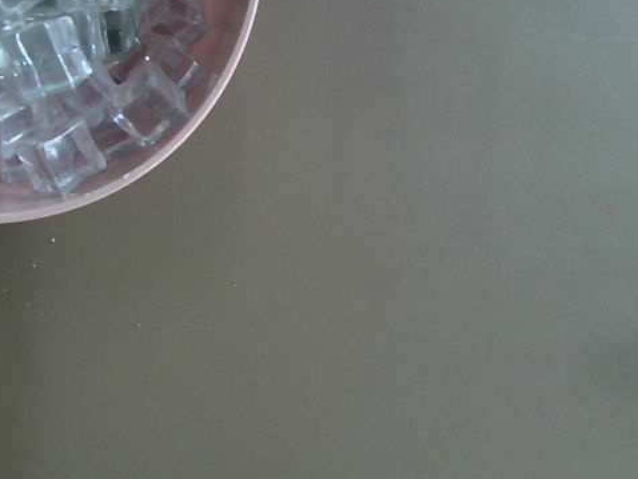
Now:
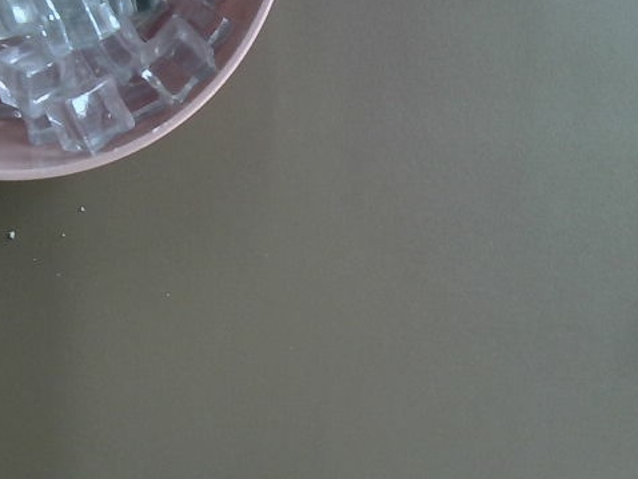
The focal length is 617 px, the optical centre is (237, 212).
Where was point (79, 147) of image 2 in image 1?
[50, 188]
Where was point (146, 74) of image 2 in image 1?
[117, 118]
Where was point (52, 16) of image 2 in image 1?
[25, 62]
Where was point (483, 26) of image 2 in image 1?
[447, 65]
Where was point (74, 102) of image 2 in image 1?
[45, 145]
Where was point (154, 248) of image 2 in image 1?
[124, 280]
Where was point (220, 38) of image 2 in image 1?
[191, 80]
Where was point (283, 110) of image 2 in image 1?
[253, 144]
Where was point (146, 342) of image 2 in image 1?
[116, 372]
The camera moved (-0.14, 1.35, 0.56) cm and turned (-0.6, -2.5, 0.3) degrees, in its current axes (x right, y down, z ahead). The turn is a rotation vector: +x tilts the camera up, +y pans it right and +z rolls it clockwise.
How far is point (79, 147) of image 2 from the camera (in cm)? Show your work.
Same point in image 1: (50, 188)
Lens distortion: small
Corrected for the turn = (50, 188) rotated by (0.6, 2.5, -0.3) degrees = (79, 183)
Parallax in y = 183 - 147 = 36 px
Pixels from centre = 183 - 212 = -29 px
Depth = (focal length * move down - pixels from centre * move ahead) / parallax = (617 * 1.35 - (-29) * 0.56) / 36 = (832.95 - (-16.24)) / 36 = 849.19 / 36 = 23.6 cm
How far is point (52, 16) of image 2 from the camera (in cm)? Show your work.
Same point in image 1: (25, 62)
Lens distortion: small
Corrected for the turn = (25, 62) rotated by (0.6, 2.5, -0.3) degrees = (53, 58)
Parallax in y = 58 - 16 = 42 px
Pixels from centre = 58 - 212 = -154 px
Depth = (focal length * move down - pixels from centre * move ahead) / parallax = (617 * 1.35 - (-154) * 0.56) / 42 = (832.95 - (-86.24)) / 42 = 919.19 / 42 = 21.9 cm
